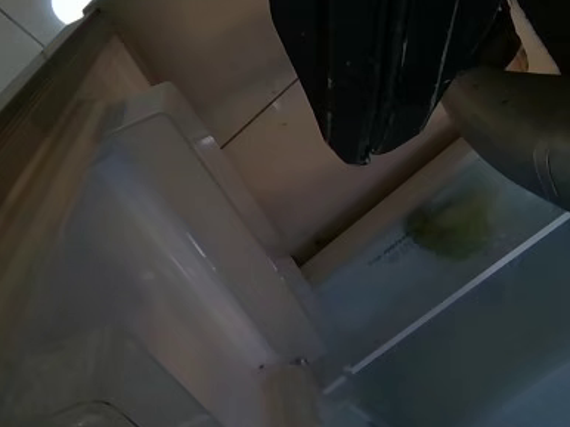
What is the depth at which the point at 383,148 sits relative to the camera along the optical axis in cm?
10.0

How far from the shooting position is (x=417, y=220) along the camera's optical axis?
0.698 meters

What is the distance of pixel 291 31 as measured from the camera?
0.079 meters

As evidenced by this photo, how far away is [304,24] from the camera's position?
0.077 meters

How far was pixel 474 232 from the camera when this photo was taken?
67.7 cm

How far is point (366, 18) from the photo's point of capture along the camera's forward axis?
0.243 ft

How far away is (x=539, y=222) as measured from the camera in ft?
2.076

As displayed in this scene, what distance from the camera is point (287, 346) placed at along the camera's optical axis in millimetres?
507

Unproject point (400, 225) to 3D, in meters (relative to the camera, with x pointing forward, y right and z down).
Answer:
(0.704, 0.141, 0.014)

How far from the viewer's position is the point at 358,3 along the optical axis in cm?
7.2
